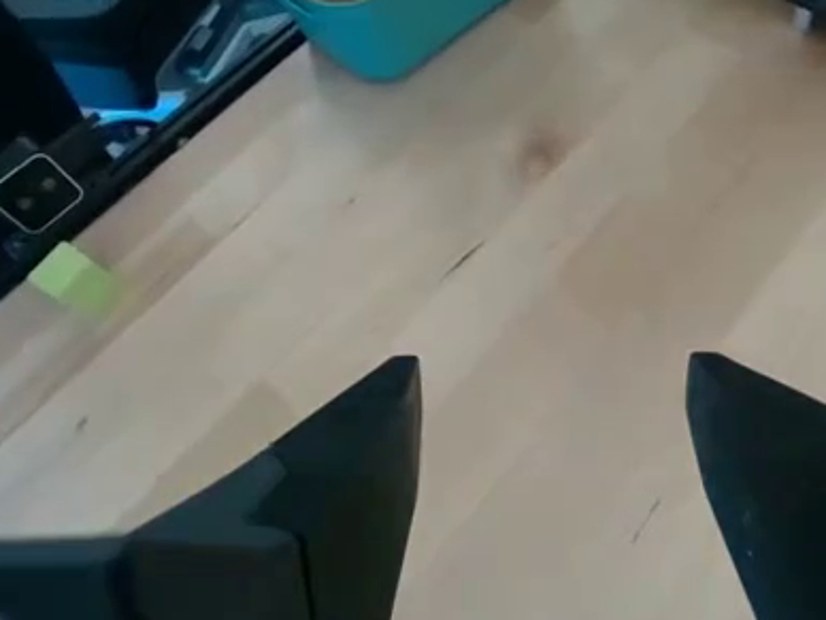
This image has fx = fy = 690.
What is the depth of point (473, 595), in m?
0.312
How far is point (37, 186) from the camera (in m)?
0.434
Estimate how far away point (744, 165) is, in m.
0.408
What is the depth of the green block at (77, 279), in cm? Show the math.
Actual size ≈ 2.9 cm
Edge pixels: (62, 301), (93, 260)
Size in the image = √((93 − 62)² + (301 − 260)²) = 51 px
Distance from the camera = focal length × actual size ÷ size in the image = 690 × 2.9 ÷ 51 = 39.2 cm
